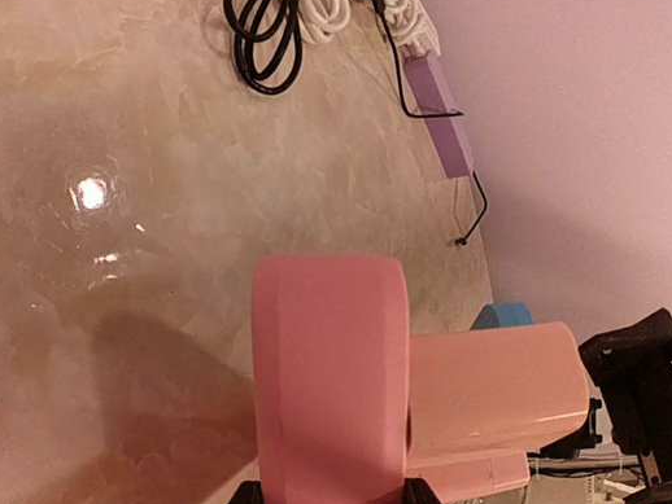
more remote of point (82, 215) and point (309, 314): point (82, 215)
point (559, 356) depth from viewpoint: 0.093 metres
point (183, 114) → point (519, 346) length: 0.166 metres
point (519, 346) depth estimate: 0.094 metres
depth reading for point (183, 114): 0.191 metres
